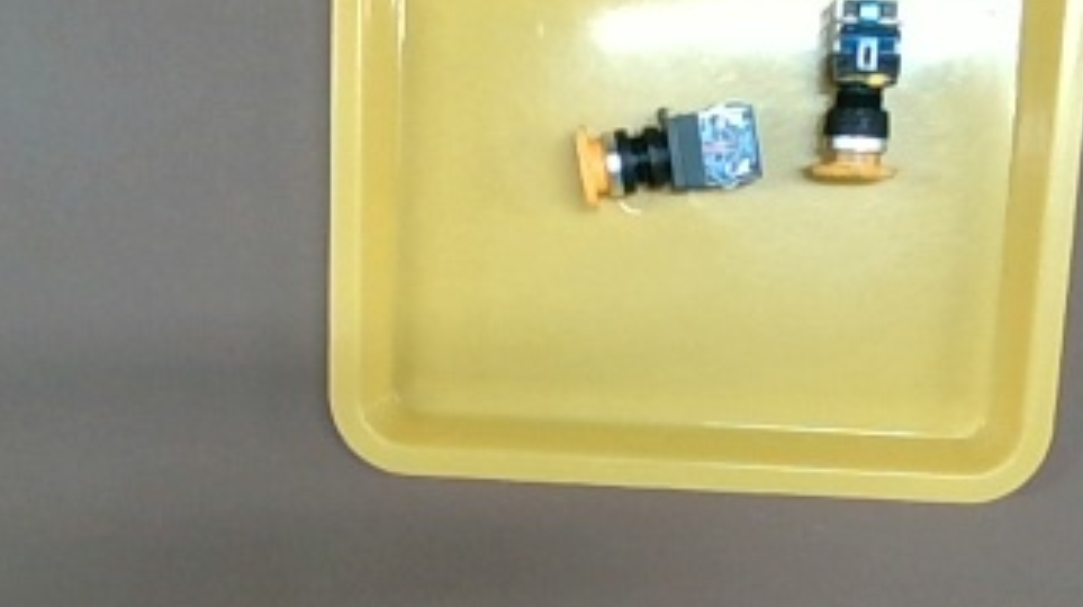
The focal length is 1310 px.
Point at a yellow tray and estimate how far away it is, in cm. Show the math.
Pixel: (801, 335)
Edges: (331, 175), (1069, 210)
Apparent size = √((1069 - 331)² + (210 - 175)²) = 739 px
Real size ≈ 33.1 cm
Distance from the camera = focal length × real size / apparent size = 1310 × 33.1 / 739 = 58.7 cm
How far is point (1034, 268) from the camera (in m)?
0.589
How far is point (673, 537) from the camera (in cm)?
63.6
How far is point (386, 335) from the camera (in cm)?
61.9
